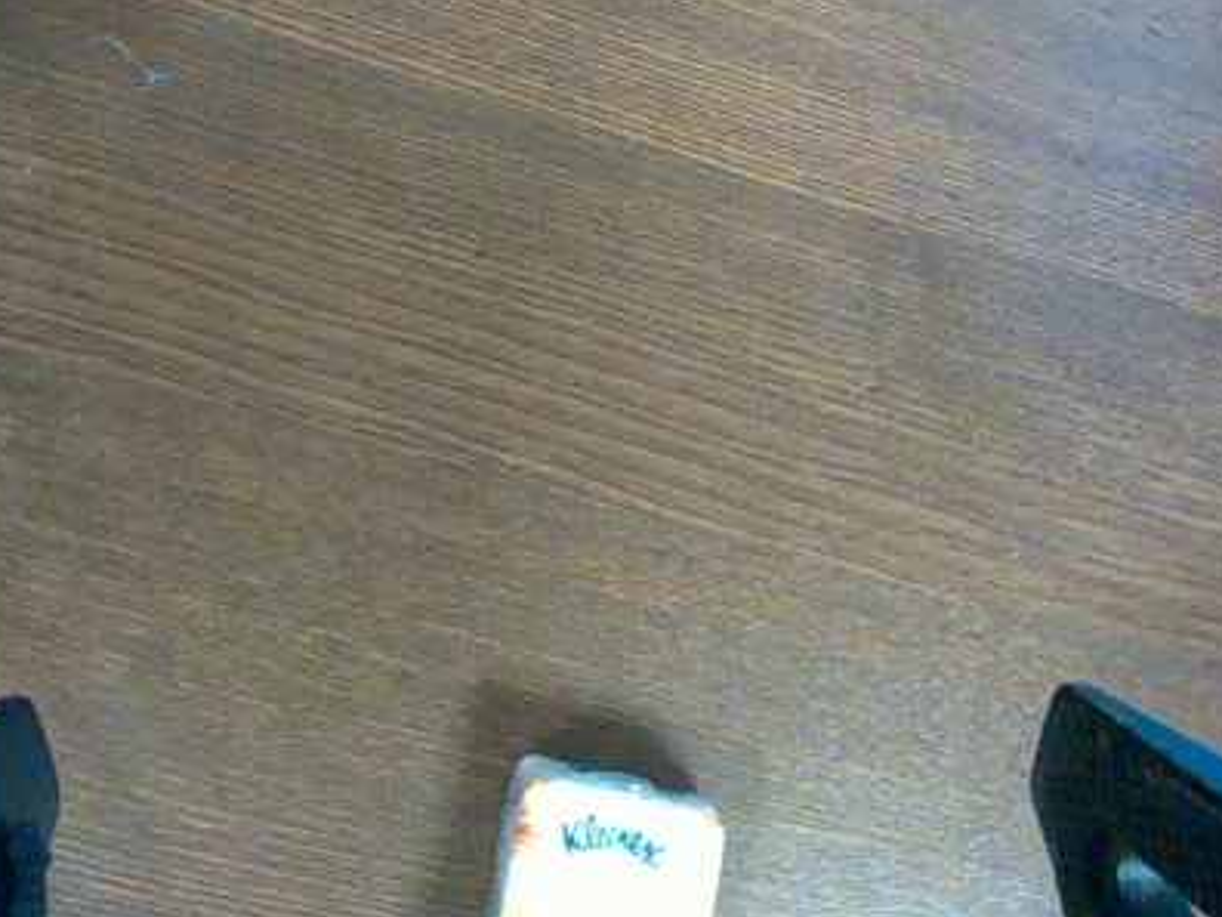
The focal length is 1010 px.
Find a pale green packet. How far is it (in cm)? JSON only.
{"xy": [606, 859], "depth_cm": 24.1}
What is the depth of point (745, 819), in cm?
27.1
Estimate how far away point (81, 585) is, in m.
0.261
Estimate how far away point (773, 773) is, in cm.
27.4
